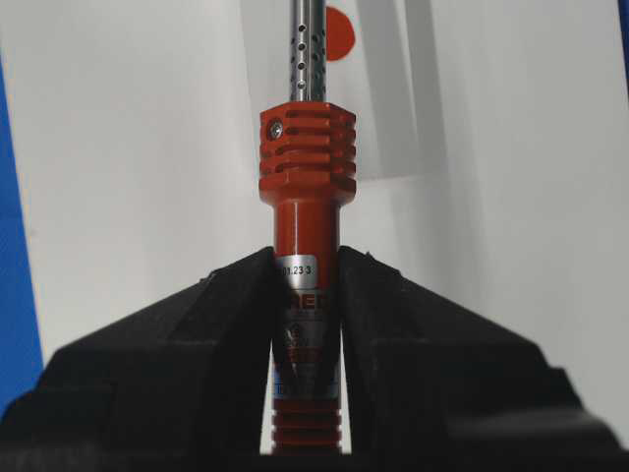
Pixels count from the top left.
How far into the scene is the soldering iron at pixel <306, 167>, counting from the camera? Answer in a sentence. That's 15.2 centimetres.
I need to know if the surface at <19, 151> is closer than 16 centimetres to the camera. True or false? false
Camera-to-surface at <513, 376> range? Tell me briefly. About 7.5 centimetres.
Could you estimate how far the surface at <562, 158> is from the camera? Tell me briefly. Estimated at 24.0 centimetres.
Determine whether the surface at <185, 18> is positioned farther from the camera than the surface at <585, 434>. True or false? true
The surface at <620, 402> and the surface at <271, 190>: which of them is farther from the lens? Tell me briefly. The surface at <620, 402>, by depth.
